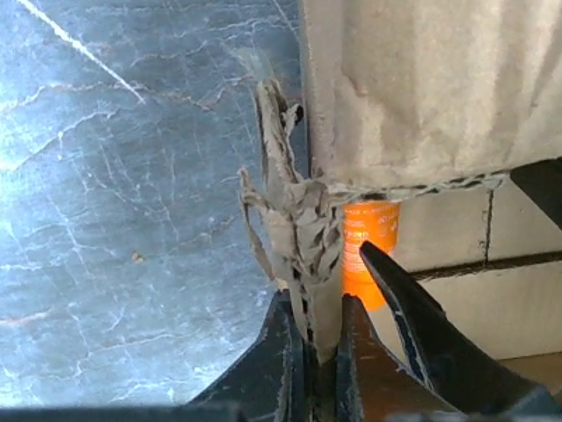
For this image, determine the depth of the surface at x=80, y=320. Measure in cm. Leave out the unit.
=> 29.1
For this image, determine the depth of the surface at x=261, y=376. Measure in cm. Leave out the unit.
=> 9.2
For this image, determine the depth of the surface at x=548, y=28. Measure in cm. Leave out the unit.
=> 9.0
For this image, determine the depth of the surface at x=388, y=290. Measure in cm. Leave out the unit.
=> 19.3
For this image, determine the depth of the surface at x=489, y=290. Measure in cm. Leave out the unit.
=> 32.5
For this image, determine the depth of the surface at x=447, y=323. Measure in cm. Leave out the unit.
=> 16.5
